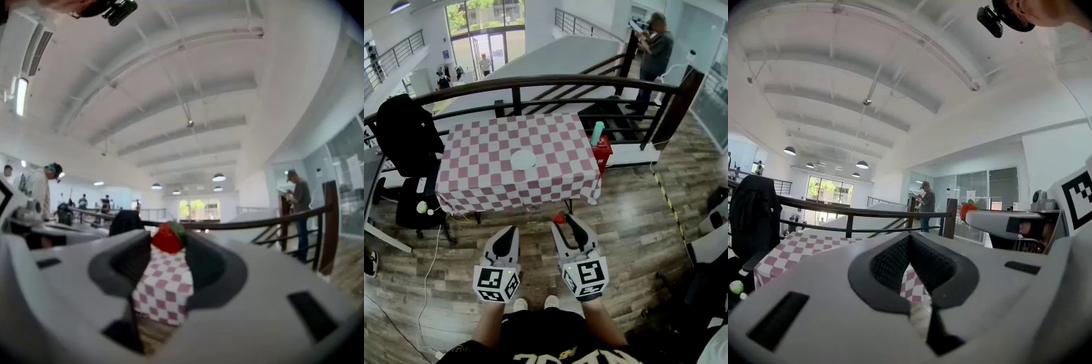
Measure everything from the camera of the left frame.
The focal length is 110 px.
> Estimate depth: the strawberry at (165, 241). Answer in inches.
4.1 in
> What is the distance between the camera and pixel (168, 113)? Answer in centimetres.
277.5 cm
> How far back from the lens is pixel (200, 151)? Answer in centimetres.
479.6 cm
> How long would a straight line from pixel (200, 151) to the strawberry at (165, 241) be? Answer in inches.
196.1 in
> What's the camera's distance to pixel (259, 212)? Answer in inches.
85.2 in
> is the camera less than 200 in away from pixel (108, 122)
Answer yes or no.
Yes
